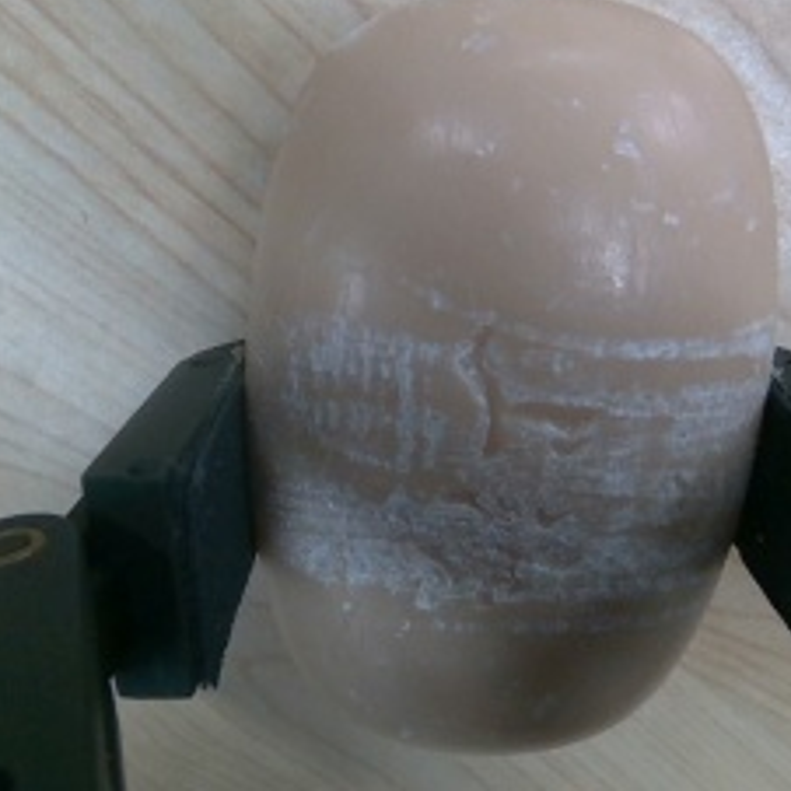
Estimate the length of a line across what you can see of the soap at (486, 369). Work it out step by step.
Real size ≈ 5.2 cm
Edge pixels: (250, 352), (763, 391)
Size in the image = √((763 − 250)² + (391 − 352)²) = 514 px
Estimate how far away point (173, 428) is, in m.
0.07
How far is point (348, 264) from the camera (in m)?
0.07
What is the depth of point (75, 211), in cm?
9.6
